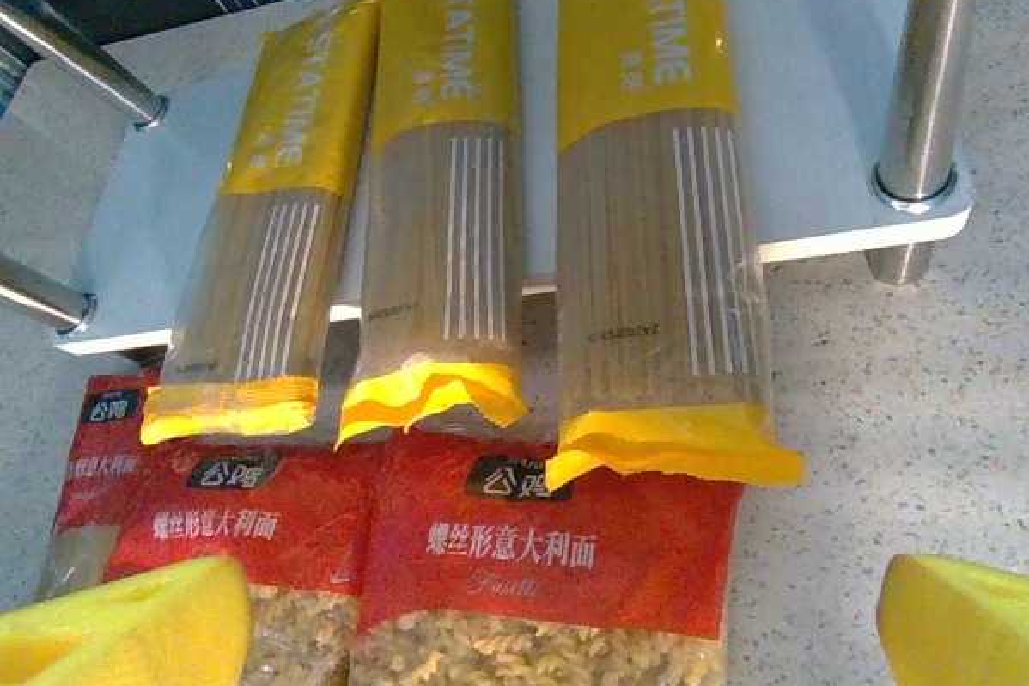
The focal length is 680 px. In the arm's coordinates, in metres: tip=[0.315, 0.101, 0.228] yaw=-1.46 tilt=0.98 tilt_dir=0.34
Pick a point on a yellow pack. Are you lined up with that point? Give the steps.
Yellow pack: pixel (643, 42)
Spot straight below the gripper: (720, 651)
Gap right in the image: about 0.002 m
Gap up in the image: about 0.246 m
Image right, in the arm's axes = (cos(yaw), sin(yaw)) = (cos(-1.46), sin(-1.46)) = (0.111, -0.994)
Image up, in the arm's axes = (-sin(yaw), cos(yaw)) = (0.994, 0.111)
Move = gap right * image right + gap up * image up = 0.002 * (0.111, -0.994) + 0.246 * (0.994, 0.111) = (0.245, 0.025) m
New position = tip + move = (0.315, 0.101) + (0.245, 0.025) = (0.560, 0.126) m
Distance to move = sqrt(0.245^2 + 0.025^2) = 0.246 m
Lined up (within 0.02 m)? 0.246 >= 0.02, so no
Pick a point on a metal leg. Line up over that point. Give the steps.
Metal leg: pixel (31, 294)
Spot straight below the gripper: (720, 651)
Gap right in the image: about -0.352 m
Gap up in the image: about 0.184 m
Image right, in the arm's axes = (cos(yaw), sin(yaw)) = (cos(-1.46), sin(-1.46)) = (0.111, -0.994)
Image up, in the arm's axes = (-sin(yaw), cos(yaw)) = (0.994, 0.111)
Move = gap right * image right + gap up * image up = -0.352 * (0.111, -0.994) + 0.184 * (0.994, 0.111) = (0.144, 0.370) m
New position = tip + move = (0.315, 0.101) + (0.144, 0.370) = (0.459, 0.471) m
Distance to move = sqrt(0.144^2 + 0.370^2) = 0.397 m
Lined up already (within 0.02 m)? 0.397 >= 0.02, so no
